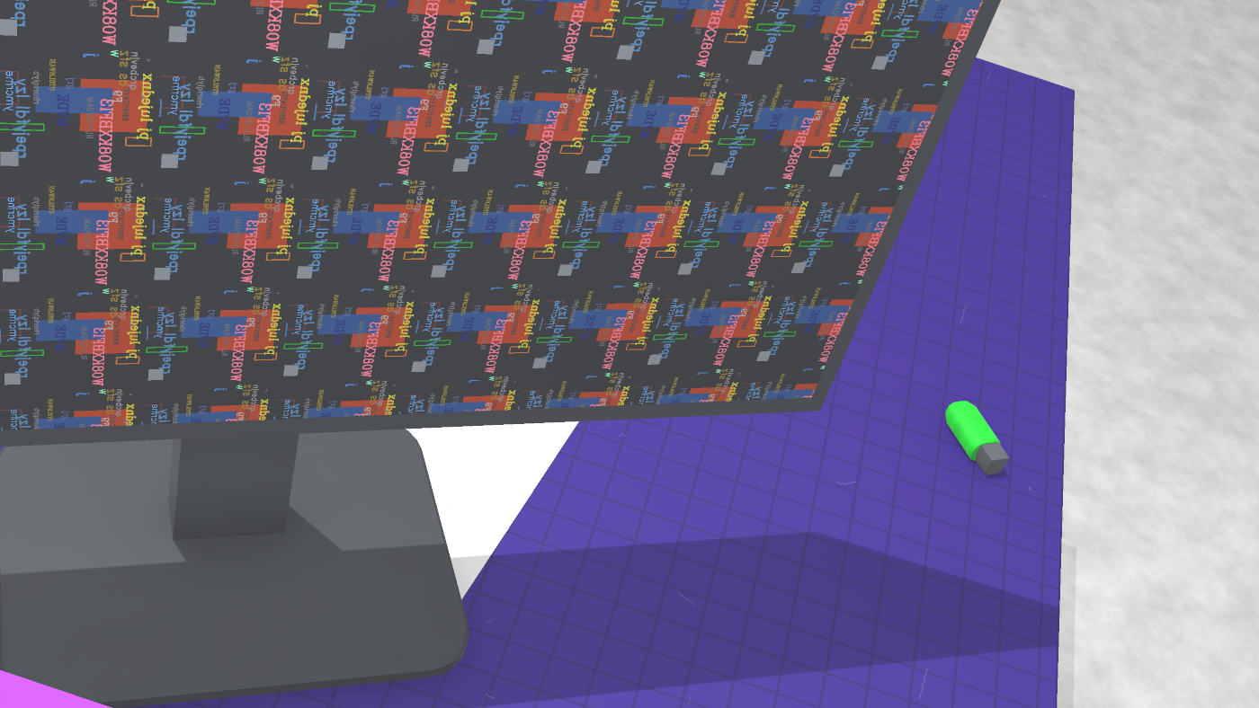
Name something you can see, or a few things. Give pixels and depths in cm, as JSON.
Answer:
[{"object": "monitor", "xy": [398, 287], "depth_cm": 73.9}]

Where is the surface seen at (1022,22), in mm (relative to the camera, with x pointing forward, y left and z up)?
(3199, -753, 636)

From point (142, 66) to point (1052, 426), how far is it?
656mm

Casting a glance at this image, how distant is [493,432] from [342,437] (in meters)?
0.090

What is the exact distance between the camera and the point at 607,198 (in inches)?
28.99

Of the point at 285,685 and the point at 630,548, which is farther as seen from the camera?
the point at 630,548

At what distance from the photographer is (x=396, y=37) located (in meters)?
0.646

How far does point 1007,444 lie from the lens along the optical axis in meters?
1.049

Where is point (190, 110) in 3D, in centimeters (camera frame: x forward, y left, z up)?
(64.4, 16.9, 9.4)

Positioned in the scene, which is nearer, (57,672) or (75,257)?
(75,257)

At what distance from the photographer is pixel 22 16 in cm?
59.6

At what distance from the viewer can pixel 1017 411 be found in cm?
107.6

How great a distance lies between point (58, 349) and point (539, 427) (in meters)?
0.319

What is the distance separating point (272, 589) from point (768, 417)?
33.3cm

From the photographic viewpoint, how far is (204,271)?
0.702 meters

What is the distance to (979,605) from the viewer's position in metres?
0.942

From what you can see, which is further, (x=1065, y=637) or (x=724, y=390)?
(x=1065, y=637)

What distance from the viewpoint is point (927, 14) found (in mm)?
713
